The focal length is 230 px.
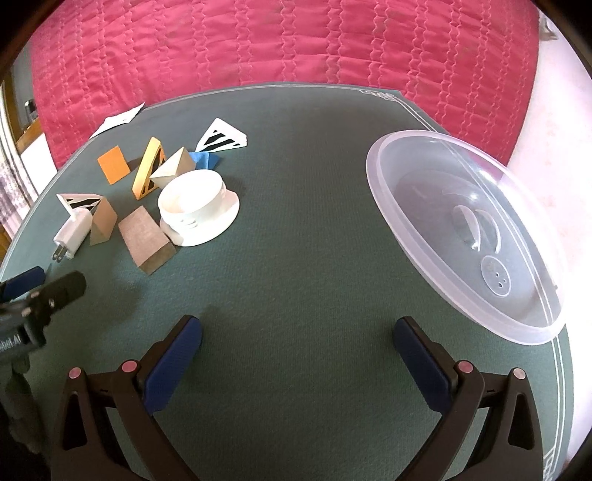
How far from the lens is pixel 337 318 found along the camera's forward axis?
0.118 metres

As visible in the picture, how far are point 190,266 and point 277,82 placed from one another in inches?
18.65

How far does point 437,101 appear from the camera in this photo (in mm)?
414

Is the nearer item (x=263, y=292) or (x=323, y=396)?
(x=323, y=396)

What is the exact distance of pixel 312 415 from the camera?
0.088 m

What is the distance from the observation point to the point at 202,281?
13.0 cm

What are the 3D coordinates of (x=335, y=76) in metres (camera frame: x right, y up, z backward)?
(0.089, 0.398, -0.405)

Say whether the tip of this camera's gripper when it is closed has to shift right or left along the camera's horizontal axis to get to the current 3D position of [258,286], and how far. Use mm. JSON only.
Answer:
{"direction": "left", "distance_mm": 23}

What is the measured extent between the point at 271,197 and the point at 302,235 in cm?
4.5

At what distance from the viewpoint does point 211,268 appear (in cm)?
13.5

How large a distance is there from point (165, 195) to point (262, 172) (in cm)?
8.7

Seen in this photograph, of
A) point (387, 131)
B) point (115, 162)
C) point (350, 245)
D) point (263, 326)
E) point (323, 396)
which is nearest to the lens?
point (323, 396)

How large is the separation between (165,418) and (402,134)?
0.280 m

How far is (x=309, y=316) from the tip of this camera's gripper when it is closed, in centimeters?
1.2

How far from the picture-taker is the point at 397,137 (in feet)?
0.580

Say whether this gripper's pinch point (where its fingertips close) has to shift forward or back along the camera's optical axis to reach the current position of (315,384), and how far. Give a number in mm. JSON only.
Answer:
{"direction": "back", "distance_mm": 32}

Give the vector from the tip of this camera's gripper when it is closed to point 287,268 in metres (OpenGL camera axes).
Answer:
(-0.006, 0.026, -0.006)

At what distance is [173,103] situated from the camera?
377 millimetres

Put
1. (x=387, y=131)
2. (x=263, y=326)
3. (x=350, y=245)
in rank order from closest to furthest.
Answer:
1. (x=263, y=326)
2. (x=350, y=245)
3. (x=387, y=131)

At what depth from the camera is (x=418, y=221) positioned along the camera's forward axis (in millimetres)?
158

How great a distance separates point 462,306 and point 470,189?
18.0 centimetres

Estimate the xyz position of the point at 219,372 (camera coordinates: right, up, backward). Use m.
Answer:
(-0.039, -0.062, -0.099)

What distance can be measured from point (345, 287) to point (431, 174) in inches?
6.25

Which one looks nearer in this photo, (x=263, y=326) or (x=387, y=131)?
(x=263, y=326)

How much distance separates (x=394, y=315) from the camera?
117mm

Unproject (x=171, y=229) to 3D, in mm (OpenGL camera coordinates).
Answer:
(-91, 16, -149)

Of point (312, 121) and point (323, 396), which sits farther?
point (312, 121)
